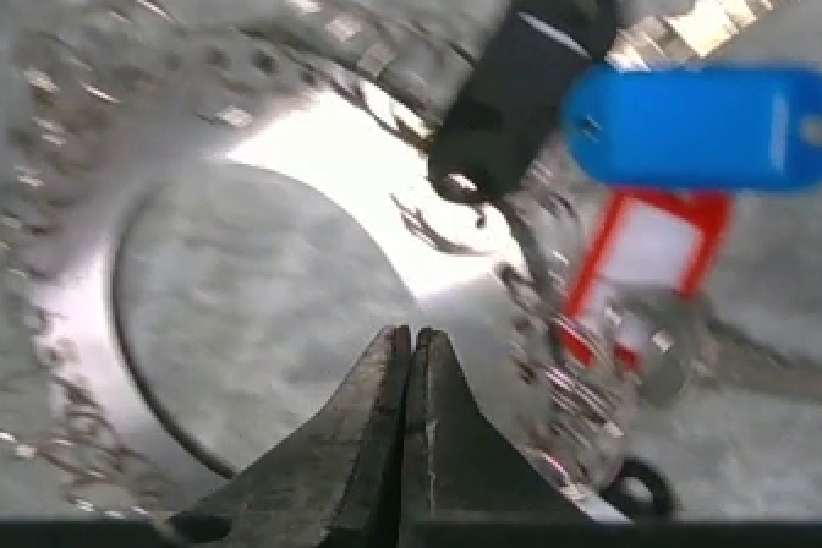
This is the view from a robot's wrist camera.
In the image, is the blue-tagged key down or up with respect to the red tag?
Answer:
Up.
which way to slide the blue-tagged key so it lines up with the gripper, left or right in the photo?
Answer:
Left.
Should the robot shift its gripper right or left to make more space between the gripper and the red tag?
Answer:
Left.
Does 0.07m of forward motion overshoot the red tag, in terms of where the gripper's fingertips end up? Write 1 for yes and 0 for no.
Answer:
1
